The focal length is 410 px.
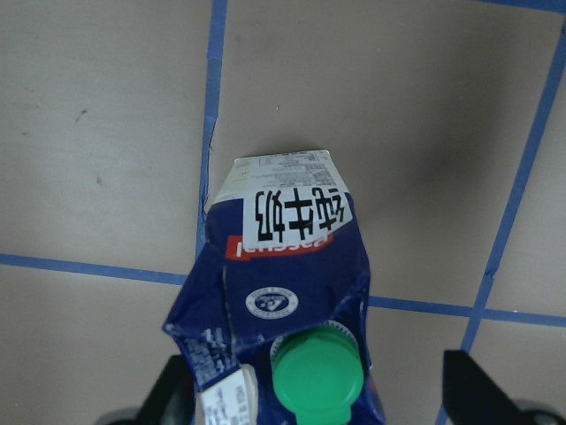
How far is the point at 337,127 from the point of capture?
302 mm

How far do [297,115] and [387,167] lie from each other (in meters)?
0.079

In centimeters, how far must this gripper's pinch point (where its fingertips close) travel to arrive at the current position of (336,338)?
2.7

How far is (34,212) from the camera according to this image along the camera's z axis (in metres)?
0.327

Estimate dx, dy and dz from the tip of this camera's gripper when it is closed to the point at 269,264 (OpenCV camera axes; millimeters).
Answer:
(-18, -37, 6)

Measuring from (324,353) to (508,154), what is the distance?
24.7 cm

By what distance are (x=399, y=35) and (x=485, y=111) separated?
0.083m

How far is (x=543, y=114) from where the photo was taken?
29.6 cm

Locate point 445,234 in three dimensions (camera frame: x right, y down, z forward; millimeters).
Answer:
(128, 17, 329)

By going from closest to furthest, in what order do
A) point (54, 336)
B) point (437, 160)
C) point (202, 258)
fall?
point (202, 258), point (437, 160), point (54, 336)

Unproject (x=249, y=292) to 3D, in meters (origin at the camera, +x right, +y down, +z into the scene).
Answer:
(-0.013, 0.029, 0.148)

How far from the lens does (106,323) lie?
0.362 m

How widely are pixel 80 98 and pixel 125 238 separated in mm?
111

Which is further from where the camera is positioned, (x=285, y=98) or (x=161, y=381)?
(x=285, y=98)

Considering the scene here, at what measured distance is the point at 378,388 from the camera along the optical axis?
1.253 ft

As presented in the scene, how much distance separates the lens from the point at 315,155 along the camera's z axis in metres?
0.284

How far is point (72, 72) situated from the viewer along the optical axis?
0.955 ft

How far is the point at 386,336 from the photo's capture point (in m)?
0.363

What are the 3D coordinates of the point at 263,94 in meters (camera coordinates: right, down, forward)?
(-0.016, -0.085, 0.294)

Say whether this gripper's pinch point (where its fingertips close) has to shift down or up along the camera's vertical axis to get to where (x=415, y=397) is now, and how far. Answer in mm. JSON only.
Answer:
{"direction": "down", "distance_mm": 116}

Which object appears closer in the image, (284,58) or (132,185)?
(284,58)

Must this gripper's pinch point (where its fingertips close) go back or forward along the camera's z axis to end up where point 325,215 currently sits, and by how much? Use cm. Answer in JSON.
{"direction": "forward", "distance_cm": 3.0}

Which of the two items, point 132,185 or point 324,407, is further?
point 132,185

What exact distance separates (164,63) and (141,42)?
0.78 inches

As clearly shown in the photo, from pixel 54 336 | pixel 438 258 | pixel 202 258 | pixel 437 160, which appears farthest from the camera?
pixel 54 336

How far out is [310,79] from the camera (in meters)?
0.290

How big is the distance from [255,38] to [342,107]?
0.253 ft
